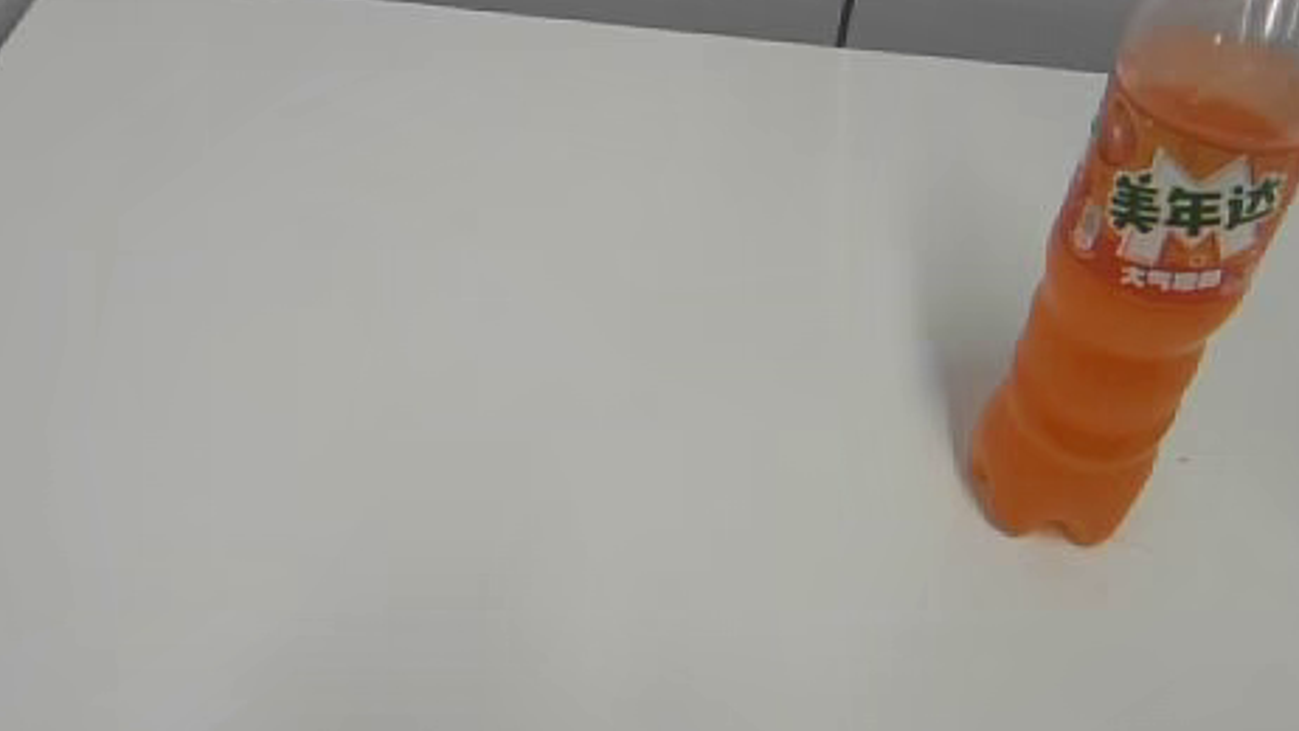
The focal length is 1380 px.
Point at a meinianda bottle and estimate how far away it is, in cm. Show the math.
Position in the image: (1165, 260)
Edges: (1080, 163), (1268, 247)
Size in the image = sqrt((1268 - 1080)**2 + (247 - 163)**2) = 206 px
Actual size ~ 5.8 cm
Distance from the camera = focal length * actual size / size in the image = 1380 * 5.8 / 206 = 38.9 cm
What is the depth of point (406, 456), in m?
0.48
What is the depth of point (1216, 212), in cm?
38.6
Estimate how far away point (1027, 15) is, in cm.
77.1
